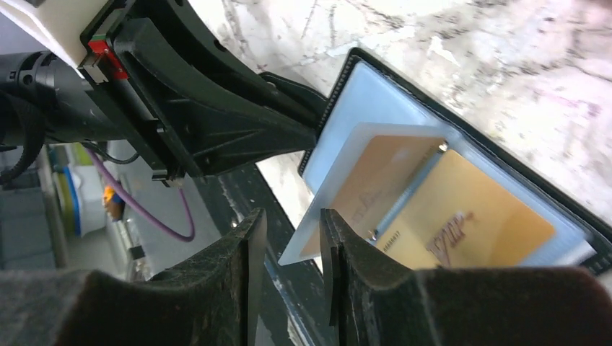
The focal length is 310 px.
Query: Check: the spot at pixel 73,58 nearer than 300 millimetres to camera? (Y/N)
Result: Y
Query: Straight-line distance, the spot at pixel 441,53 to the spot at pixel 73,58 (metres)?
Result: 0.170 metres
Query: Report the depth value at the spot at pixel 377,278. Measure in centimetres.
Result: 6.9 centimetres
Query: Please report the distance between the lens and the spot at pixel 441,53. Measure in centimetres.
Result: 15.4 centimetres
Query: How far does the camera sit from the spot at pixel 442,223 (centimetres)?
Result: 15.5 centimetres
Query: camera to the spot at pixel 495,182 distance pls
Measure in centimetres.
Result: 13.5 centimetres
